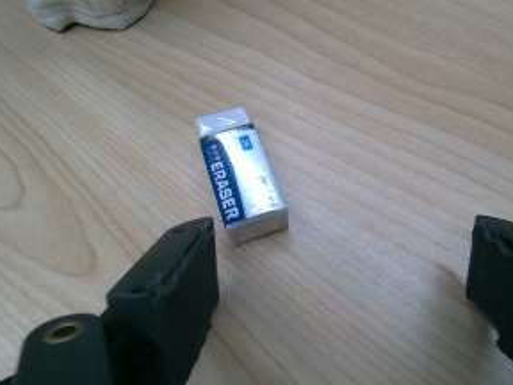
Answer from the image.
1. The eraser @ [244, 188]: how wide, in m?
0.016 meters or so.
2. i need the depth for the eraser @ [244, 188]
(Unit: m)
Somewhere near 0.106 meters.
